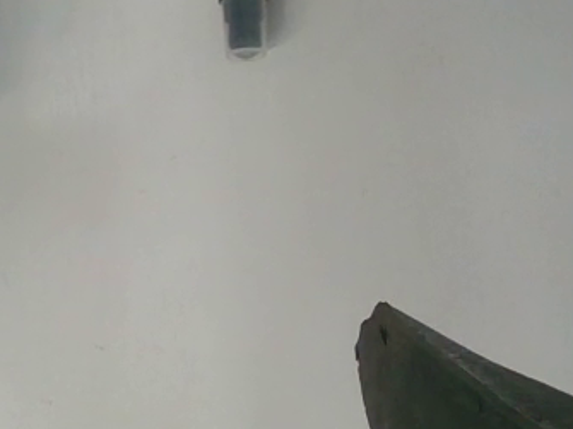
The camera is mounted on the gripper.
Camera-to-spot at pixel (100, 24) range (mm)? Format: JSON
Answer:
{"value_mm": 409}
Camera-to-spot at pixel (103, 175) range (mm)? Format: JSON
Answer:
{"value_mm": 401}
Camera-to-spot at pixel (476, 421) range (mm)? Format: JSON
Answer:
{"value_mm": 101}
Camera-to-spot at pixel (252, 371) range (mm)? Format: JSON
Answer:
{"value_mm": 350}
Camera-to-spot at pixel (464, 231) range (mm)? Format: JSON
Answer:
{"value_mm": 309}
